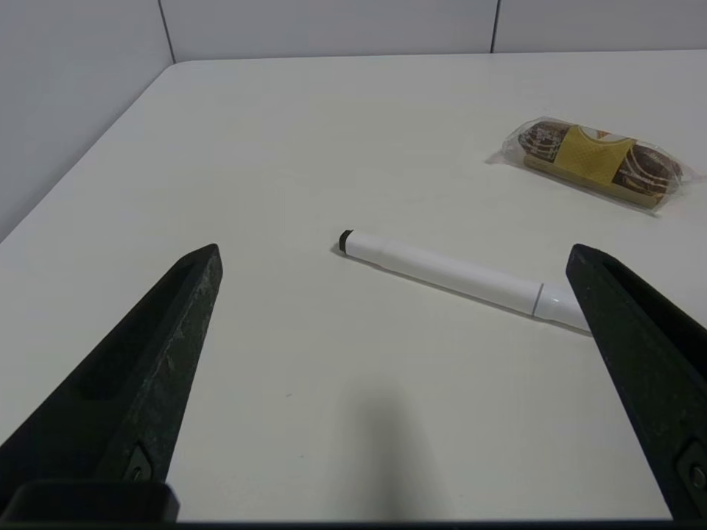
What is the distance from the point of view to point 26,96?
332mm

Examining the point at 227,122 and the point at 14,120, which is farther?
the point at 227,122

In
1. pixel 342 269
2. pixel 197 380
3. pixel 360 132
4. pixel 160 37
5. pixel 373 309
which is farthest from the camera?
pixel 160 37

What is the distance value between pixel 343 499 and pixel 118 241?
21.7 centimetres

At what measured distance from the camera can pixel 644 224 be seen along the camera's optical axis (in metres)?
0.302

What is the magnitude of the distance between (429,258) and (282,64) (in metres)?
0.402

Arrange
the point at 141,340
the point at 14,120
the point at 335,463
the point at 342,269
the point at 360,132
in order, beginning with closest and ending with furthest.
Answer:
the point at 141,340 → the point at 335,463 → the point at 342,269 → the point at 14,120 → the point at 360,132

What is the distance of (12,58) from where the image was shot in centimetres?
31.9

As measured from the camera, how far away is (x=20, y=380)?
0.217 m

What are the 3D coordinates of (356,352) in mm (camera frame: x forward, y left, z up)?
(224, -1, -41)

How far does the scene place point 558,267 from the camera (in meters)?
0.271

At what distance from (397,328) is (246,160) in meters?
0.213

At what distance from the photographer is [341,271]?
0.267m

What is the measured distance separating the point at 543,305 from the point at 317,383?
11.6 centimetres

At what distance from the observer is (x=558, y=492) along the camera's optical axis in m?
0.171

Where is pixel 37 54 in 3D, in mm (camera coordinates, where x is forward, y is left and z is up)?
(343, 230, 153)

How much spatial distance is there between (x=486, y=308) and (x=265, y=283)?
0.119 meters

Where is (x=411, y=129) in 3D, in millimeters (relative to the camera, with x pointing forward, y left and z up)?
(417, -51, 118)

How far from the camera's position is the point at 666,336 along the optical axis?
0.295 feet

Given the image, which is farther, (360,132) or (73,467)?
(360,132)

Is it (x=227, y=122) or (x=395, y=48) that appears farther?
(x=395, y=48)

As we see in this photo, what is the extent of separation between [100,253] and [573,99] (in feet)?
1.435

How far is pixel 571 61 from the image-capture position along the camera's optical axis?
21.41 inches
